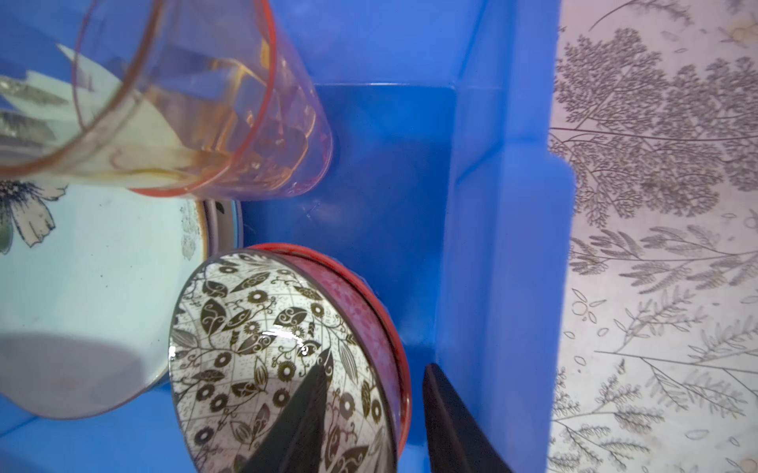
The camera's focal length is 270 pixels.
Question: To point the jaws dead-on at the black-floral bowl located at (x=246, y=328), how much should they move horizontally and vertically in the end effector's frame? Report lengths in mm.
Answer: 70 mm to the left and 25 mm down

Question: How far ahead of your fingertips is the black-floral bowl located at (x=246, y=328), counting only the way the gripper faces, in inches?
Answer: 1.9 in

